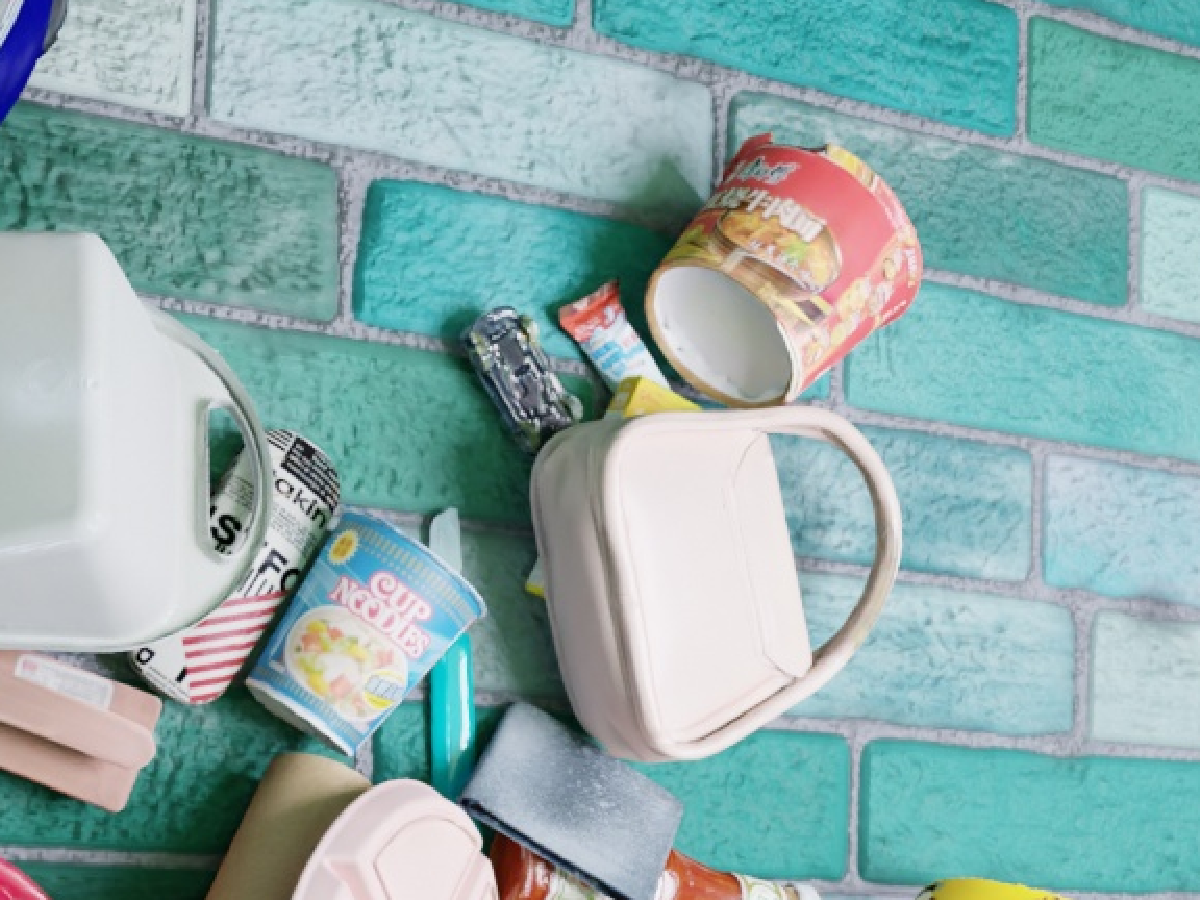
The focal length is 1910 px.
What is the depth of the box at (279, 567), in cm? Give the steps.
Edge pixels: (311, 440), (168, 698)
Physical size across the view ≈ 15.7 cm
Size in pixels = √((311 - 168)² + (698 - 440)²) = 295 px
Distance = focal length · physical size / size in pixels = 1910 · 15.7 / 295 = 101.7 cm
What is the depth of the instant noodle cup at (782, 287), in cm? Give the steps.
Edge pixels: (864, 162), (704, 395)
Physical size across the view ≈ 16.5 cm
Size in pixels = √((864 - 704)² + (395 - 162)²) = 283 px
Distance = focal length · physical size / size in pixels = 1910 · 16.5 / 283 = 111.4 cm
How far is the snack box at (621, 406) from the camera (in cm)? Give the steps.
Edge pixels: (684, 395), (524, 587)
Physical size across the view ≈ 14.6 cm
Size in pixels = √((684 - 524)² + (587 - 395)²) = 250 px
Distance = focal length · physical size / size in pixels = 1910 · 14.6 / 250 = 111.5 cm
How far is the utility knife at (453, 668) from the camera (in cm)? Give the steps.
Edge pixels: (451, 507), (451, 795)
Physical size across the view ≈ 16.3 cm
Size in pixels = 795 - 507 = 288 px
Distance = focal length · physical size / size in pixels = 1910 · 16.3 / 288 = 108.1 cm
